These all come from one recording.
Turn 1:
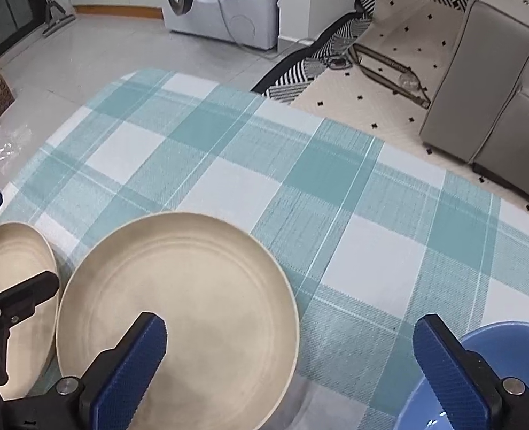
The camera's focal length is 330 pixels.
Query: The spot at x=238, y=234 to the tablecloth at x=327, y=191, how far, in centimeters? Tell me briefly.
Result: I get 10.3 cm.
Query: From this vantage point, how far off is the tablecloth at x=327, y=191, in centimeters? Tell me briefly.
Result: Maybe 31.2 cm.
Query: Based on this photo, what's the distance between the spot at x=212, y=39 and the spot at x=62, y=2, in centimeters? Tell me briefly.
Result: Straight line: 148.7 cm.
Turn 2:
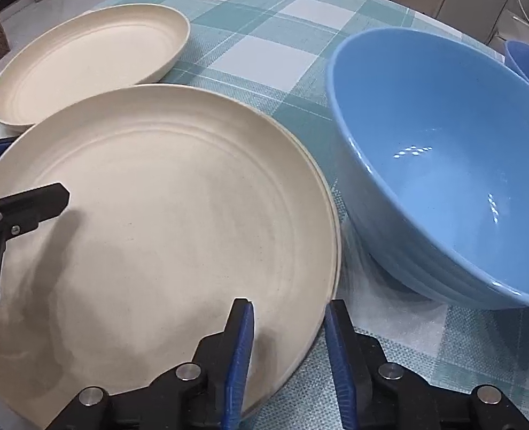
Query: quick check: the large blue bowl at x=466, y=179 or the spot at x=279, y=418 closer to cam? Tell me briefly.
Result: The spot at x=279, y=418 is nearer.
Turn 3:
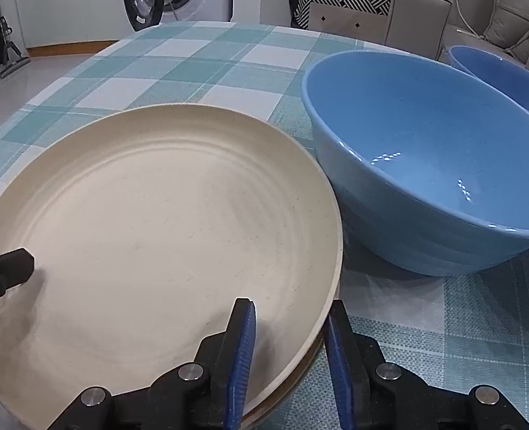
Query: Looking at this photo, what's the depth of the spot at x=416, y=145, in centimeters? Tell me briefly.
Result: Looks like 22.2 cm.
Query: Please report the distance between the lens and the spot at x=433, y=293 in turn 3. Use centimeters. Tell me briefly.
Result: About 17.2 cm.
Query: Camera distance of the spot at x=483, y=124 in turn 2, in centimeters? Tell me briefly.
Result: Close to 17.5 cm.
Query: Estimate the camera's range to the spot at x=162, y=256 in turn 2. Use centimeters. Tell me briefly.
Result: 15.5 cm.
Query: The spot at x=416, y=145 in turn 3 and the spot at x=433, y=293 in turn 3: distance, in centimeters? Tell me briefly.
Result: Best guess: 11.2 cm.
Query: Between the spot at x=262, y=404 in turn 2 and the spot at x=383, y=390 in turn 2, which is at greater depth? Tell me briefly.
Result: That would be the spot at x=262, y=404 in turn 2.
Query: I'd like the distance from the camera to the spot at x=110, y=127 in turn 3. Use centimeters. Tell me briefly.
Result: About 19.6 cm.
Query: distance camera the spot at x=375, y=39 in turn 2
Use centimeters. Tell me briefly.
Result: About 14.7 cm.
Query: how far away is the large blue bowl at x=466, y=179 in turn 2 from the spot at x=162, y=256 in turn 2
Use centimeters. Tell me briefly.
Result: My estimate is 19.1 cm.
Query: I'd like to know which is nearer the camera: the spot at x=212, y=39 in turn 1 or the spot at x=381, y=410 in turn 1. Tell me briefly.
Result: The spot at x=381, y=410 in turn 1, I think.
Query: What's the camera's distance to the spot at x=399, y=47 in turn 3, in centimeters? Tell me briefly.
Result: It's roughly 90.0 cm from the lens.
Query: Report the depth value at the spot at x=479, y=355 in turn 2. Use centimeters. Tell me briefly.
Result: About 14.5 cm from the camera.
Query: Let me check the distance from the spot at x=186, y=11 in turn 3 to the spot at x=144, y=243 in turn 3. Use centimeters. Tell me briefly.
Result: Best guess: 145.3 cm.
